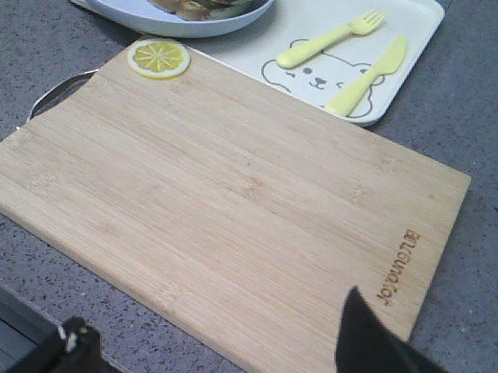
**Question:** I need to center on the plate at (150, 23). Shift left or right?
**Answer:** The plate at (150, 23) lies to the gripper's left.

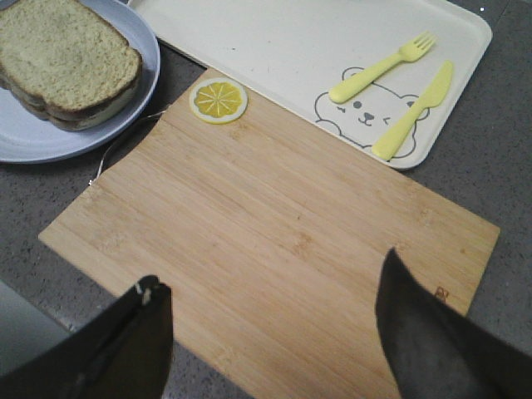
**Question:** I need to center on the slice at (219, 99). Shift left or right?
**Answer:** The slice at (219, 99) lies to the gripper's left.

